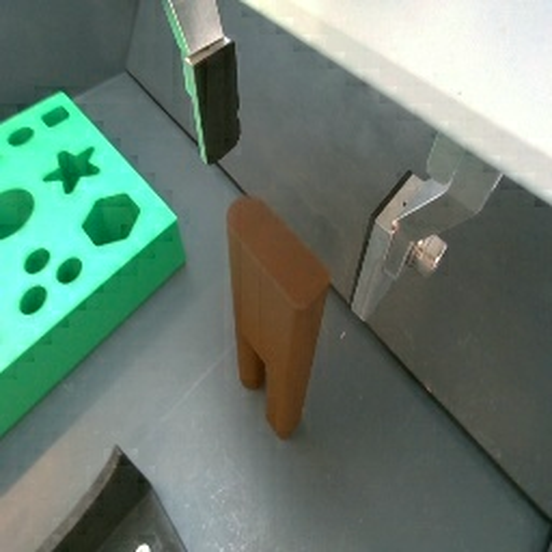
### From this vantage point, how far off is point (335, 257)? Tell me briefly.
33cm, roughly.

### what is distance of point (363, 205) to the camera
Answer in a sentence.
I'd estimate 32cm.

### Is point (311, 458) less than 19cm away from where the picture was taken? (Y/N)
N

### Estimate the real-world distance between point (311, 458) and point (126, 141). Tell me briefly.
Estimated: 37cm.

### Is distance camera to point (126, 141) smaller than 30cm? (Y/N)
N

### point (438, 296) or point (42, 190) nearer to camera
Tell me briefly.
Point (438, 296), by the look of it.

